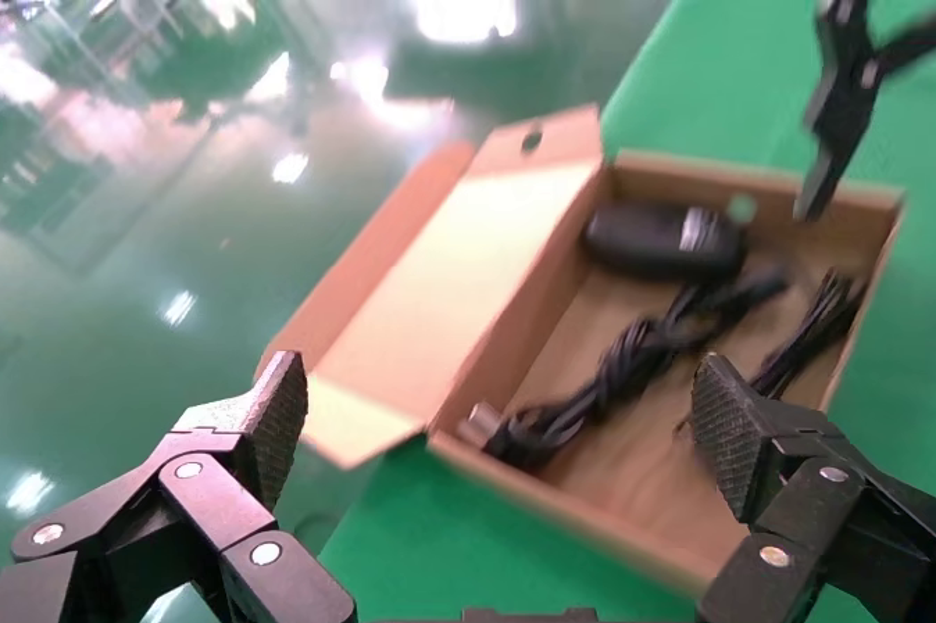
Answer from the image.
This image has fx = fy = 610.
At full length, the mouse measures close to 4.1in.
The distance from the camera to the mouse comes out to 15.2in.
